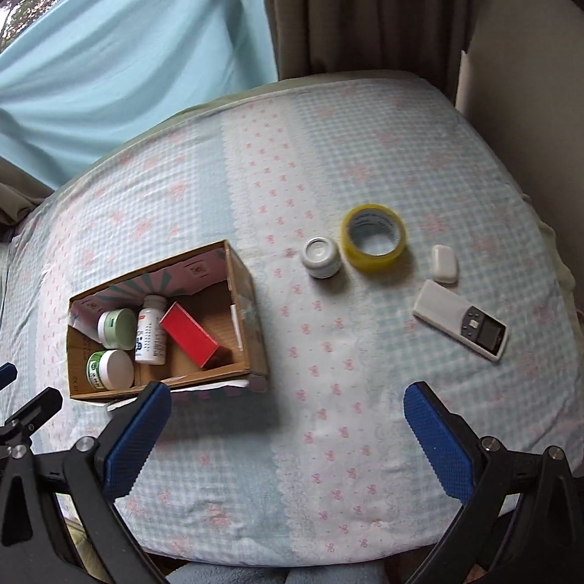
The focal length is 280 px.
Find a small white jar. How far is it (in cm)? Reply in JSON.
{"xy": [321, 256], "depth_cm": 36.6}
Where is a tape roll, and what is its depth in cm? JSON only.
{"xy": [373, 245], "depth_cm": 40.3}
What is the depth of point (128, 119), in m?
0.744
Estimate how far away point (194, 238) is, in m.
0.466
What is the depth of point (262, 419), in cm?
35.4
